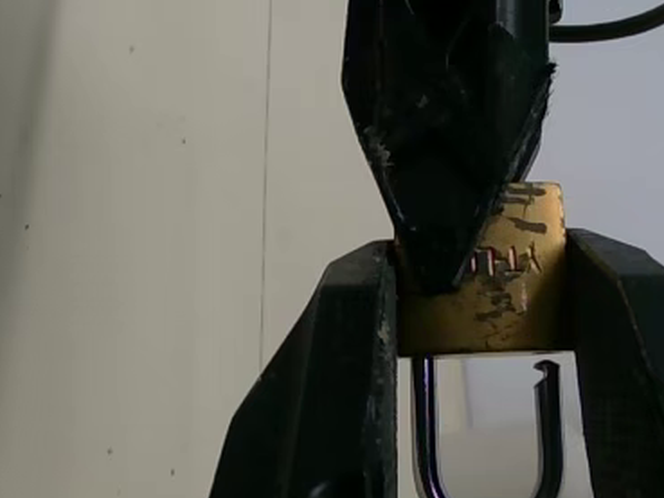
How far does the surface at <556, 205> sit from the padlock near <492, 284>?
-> 0.6 inches
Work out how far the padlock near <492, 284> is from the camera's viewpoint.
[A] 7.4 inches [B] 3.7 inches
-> [B]
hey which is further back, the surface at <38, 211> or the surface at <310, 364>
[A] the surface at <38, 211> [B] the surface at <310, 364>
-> [A]
